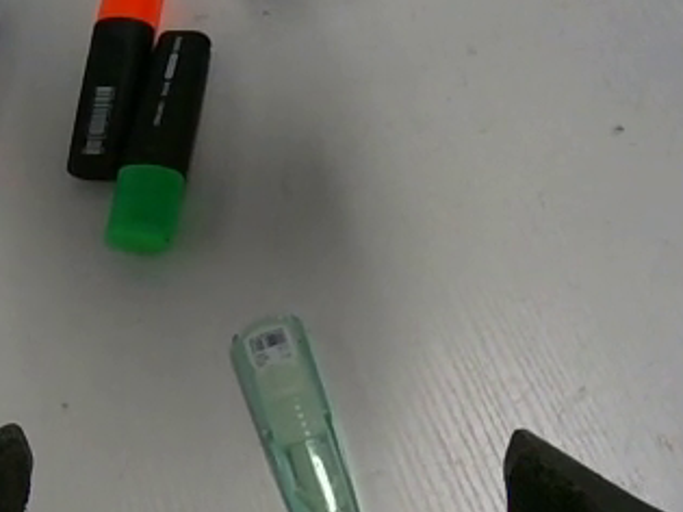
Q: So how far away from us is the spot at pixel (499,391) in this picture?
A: 30.1 cm.
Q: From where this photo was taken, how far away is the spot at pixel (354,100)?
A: 36.6 cm.
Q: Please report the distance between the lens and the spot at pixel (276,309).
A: 32.2 cm.
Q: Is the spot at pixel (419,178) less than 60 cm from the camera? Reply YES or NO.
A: YES.
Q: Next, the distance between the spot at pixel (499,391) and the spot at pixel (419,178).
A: 9.3 cm.
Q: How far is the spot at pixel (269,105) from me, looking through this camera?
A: 36.8 cm.
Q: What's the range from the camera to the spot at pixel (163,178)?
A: 33.7 cm.
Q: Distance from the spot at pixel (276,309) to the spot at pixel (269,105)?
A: 9.5 cm.
